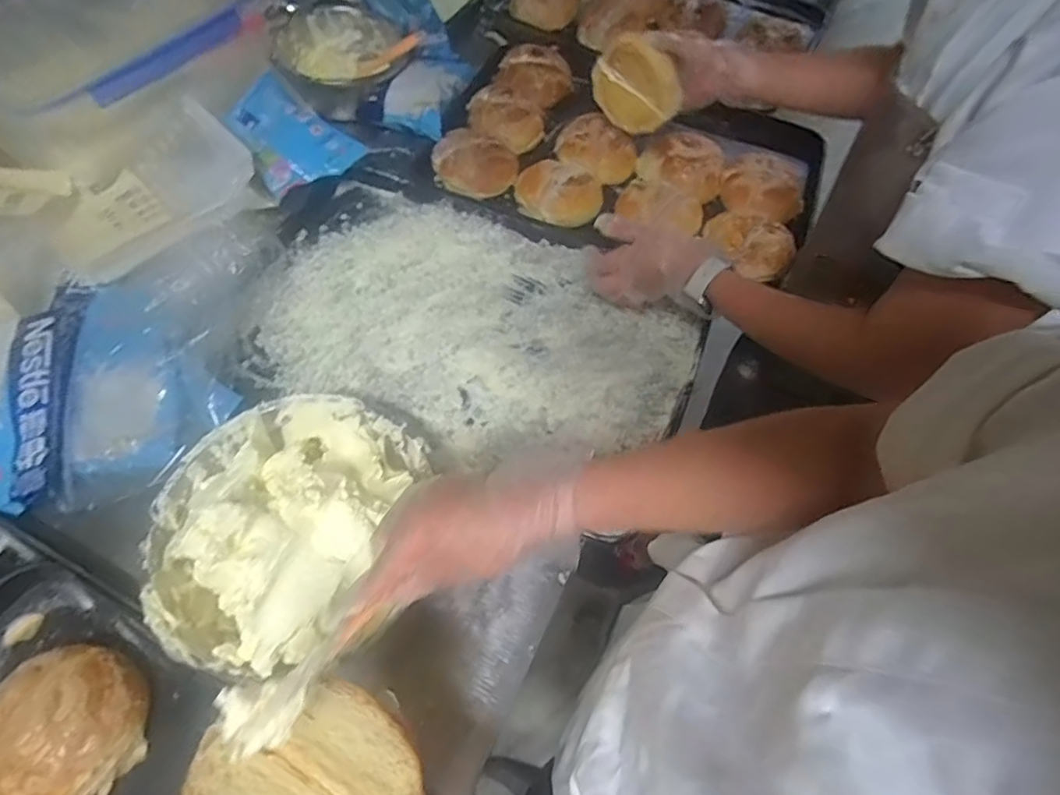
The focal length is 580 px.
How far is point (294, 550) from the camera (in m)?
0.490
